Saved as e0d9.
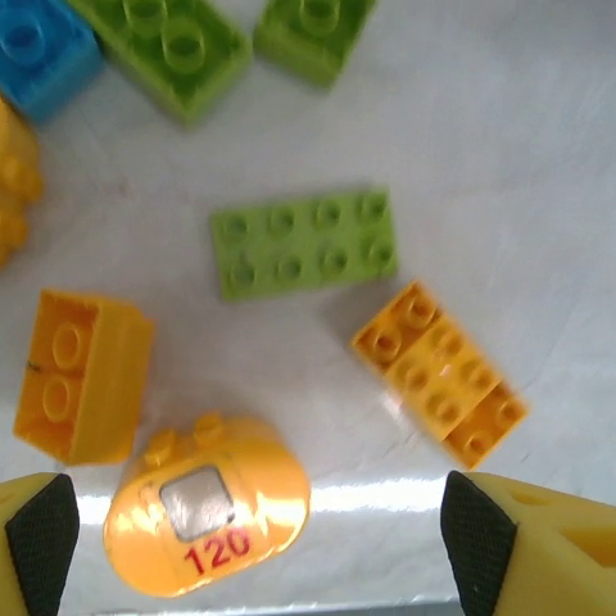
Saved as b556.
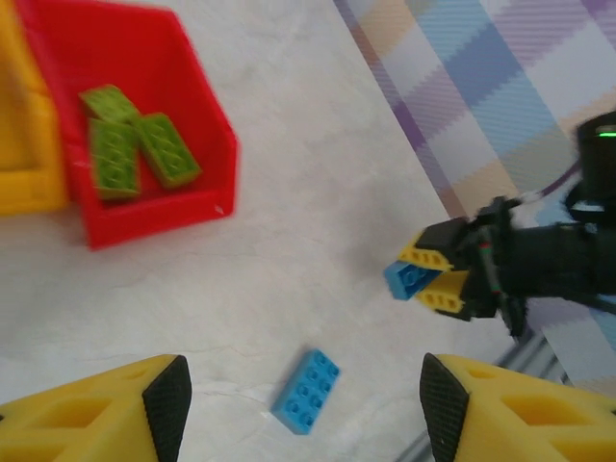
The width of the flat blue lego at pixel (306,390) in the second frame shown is 1.6 in.
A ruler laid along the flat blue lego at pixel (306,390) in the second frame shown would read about 2.6 in.
